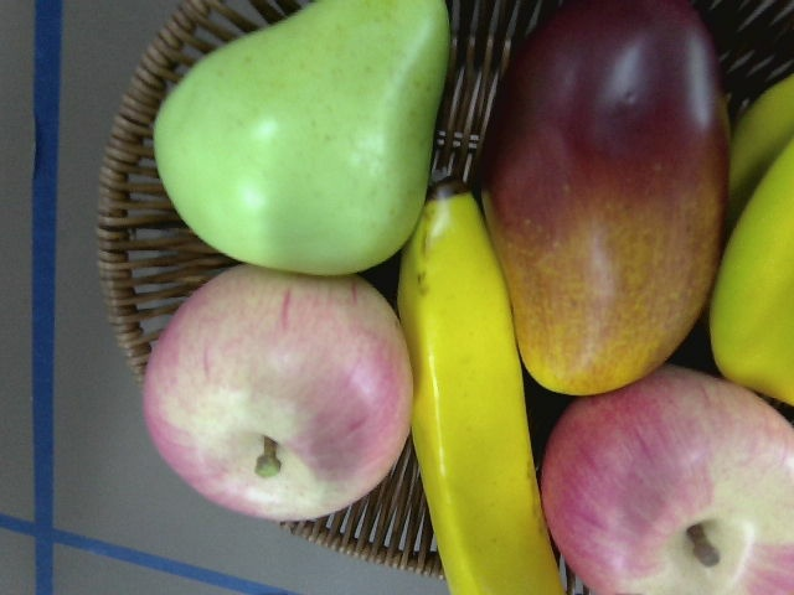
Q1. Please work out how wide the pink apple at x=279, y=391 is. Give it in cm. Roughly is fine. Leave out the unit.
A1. 7

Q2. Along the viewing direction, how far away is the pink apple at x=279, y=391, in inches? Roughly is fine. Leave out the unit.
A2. 5

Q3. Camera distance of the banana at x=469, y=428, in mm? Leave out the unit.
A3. 160

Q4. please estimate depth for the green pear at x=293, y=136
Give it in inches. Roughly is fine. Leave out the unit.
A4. 5

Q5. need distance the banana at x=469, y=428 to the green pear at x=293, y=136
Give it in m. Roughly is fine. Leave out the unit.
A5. 0.09

